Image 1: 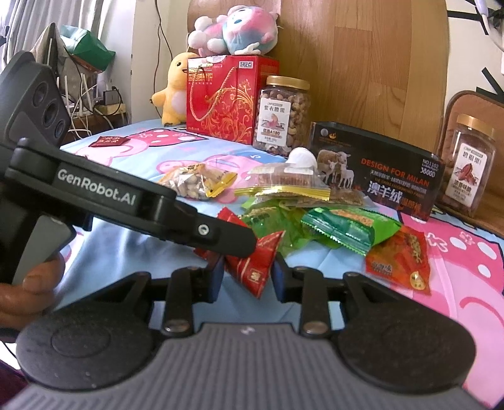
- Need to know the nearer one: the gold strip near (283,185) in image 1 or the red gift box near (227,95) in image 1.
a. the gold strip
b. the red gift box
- a
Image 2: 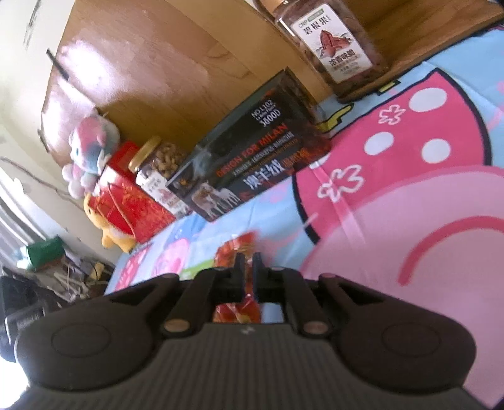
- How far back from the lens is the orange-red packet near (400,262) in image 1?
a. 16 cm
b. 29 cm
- a
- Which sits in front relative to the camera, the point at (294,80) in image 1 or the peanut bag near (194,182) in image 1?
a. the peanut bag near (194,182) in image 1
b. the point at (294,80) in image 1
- a
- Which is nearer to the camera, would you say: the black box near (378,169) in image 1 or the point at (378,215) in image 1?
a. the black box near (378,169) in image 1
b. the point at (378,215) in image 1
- b
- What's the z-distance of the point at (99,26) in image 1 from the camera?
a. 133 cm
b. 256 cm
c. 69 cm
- c
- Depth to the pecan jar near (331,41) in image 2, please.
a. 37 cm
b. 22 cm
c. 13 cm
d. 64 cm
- b
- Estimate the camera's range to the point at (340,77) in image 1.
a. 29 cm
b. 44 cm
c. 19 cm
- b
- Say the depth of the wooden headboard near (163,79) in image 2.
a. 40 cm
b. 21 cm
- a
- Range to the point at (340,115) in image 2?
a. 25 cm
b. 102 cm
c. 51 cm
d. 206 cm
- a
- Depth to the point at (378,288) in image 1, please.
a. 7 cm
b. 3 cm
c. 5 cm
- a
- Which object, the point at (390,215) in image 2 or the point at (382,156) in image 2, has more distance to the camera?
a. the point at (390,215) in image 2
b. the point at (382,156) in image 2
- b
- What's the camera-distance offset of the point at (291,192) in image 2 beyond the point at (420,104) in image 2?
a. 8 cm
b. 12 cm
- a
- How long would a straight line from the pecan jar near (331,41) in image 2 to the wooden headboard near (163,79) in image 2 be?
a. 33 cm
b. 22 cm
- a
